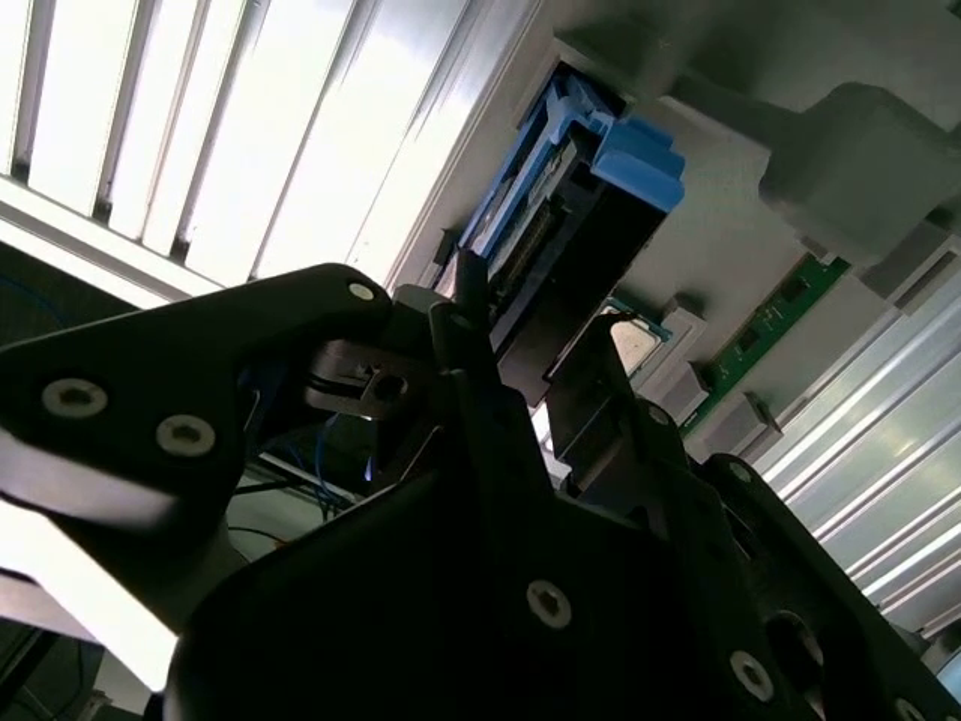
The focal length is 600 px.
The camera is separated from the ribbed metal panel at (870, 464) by 32.7 centimeters.
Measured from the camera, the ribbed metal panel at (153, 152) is 27.2 centimeters away.
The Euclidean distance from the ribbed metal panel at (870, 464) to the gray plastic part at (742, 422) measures 9.7 centimeters.
